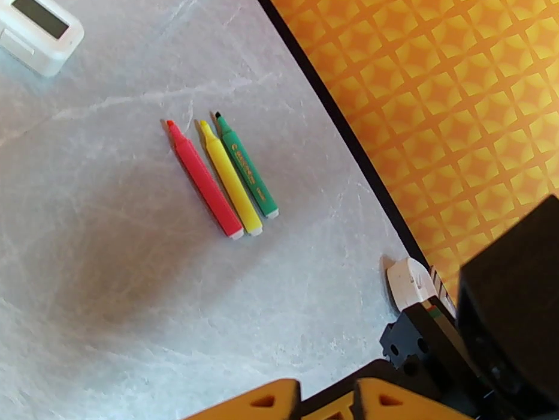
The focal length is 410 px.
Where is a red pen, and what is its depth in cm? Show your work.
Location: (188, 155)
Endpoints: (166, 121), (239, 238)
Apparent size = sqrt((239 - 166)^2 + (238 - 121)^2) = 138 px
Physical size ≈ 12.4 cm
Distance = focal length * physical size / apparent size = 410 * 12.4 / 138 = 36.8 cm
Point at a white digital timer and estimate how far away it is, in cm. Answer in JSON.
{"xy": [26, 21], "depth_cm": 21.6}
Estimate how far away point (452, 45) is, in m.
0.634
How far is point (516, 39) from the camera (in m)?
0.589
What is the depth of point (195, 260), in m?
0.313
